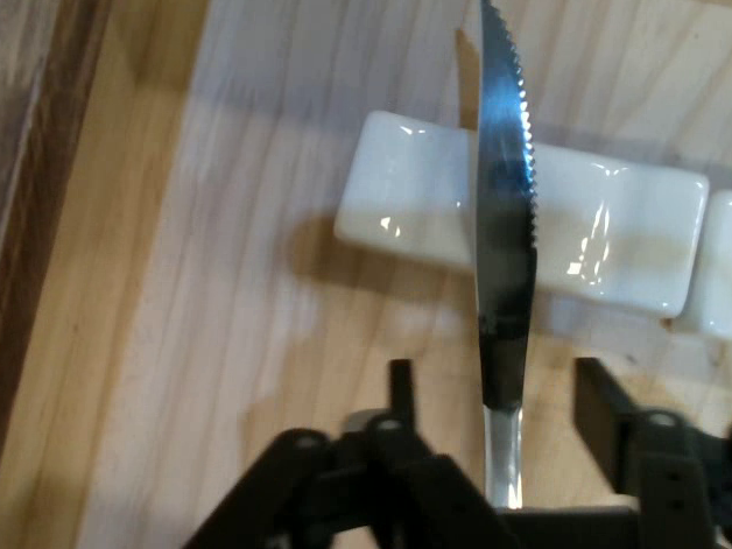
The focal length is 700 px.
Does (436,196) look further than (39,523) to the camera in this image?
No

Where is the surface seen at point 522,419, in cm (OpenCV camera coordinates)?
(5.1, 4.7, 22.9)

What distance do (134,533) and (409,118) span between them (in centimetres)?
17.4

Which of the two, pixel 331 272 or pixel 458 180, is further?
pixel 331 272

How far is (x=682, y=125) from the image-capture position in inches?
8.69

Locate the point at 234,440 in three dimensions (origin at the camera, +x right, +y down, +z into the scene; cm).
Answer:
(-4.6, 5.8, 24.7)

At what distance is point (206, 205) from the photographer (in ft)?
0.81

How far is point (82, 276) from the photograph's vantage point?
0.26m

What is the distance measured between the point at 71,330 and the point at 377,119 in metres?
0.13

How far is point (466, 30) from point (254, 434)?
0.505 ft

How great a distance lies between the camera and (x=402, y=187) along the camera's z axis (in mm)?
218

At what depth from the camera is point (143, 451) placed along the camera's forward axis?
0.829ft

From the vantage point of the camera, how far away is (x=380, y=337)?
0.778 ft

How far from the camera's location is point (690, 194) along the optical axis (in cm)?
20.4

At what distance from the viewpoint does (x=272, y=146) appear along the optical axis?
244 millimetres

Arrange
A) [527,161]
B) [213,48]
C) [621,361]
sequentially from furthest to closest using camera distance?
[213,48] → [621,361] → [527,161]

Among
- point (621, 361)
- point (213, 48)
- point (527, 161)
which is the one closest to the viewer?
point (527, 161)

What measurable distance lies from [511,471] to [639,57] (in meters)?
0.14

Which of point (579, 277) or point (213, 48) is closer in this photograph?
point (579, 277)

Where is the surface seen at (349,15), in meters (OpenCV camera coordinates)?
(-0.006, -0.087, 0.239)

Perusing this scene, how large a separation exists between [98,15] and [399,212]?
0.10 m

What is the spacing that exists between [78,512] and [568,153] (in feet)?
0.69

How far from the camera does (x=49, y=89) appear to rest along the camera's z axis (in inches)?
5.56
